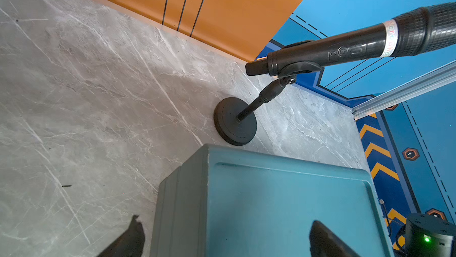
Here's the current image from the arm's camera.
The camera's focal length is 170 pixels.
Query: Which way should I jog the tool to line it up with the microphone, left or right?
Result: Right.
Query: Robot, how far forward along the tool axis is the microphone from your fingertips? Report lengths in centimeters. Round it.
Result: 13 cm.
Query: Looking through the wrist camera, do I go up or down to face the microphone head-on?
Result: Up.
